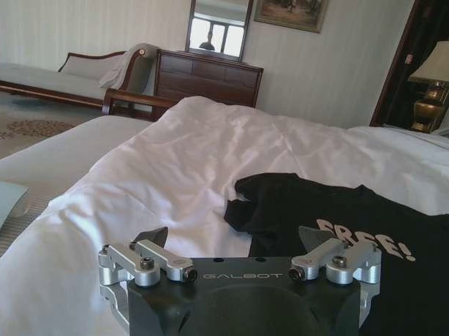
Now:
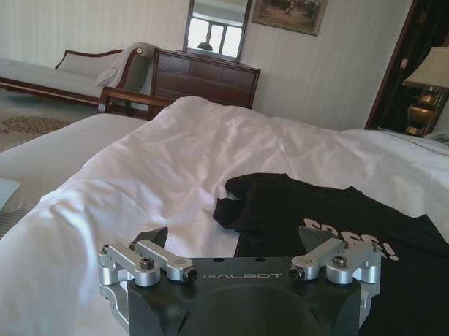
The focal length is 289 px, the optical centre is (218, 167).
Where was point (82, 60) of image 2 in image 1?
[85, 62]
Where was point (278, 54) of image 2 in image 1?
[280, 52]
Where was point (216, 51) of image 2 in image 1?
[218, 51]
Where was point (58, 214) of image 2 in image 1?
[68, 219]
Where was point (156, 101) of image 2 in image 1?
[160, 102]
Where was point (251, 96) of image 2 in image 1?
[254, 94]
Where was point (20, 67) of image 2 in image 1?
[24, 71]
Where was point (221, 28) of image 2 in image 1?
[223, 27]
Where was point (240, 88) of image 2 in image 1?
[243, 87]
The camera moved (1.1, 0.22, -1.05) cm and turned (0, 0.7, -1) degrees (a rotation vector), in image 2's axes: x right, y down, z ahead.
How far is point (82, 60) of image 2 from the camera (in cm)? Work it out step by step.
Same point in image 1: (85, 62)
Lens distortion: small
With the camera's turn undone = (85, 62) rotated by (0, -0.7, 1) degrees = (83, 59)
Shift in x = 83 − 82 = 1 px, too small to triangulate
Estimated depth ≈ 340.9 cm
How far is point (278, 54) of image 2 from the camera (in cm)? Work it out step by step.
Same point in image 1: (280, 52)
Lens distortion: small
With the camera's turn undone = (280, 52) rotated by (0, -0.7, 1) degrees = (278, 53)
Shift in y = 53 − 54 = -1 px, too small to triangulate
Estimated depth ≈ 345.1 cm
